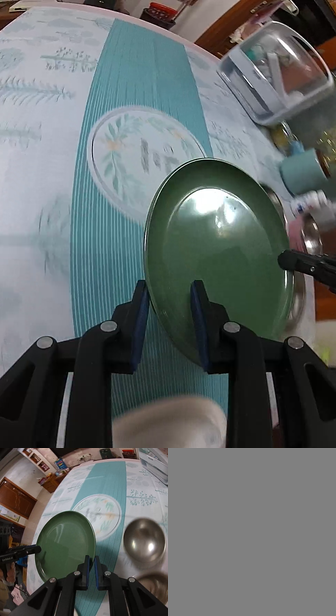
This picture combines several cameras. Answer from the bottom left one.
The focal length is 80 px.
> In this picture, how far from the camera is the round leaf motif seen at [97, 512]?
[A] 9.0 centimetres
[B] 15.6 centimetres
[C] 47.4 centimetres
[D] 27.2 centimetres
D
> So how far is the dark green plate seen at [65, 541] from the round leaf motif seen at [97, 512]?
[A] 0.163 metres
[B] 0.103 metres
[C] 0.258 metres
A
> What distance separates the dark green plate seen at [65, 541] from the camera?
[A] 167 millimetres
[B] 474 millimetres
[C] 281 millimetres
A
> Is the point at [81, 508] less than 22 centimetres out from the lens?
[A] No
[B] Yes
A
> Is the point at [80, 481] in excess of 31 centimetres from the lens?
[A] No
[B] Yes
B
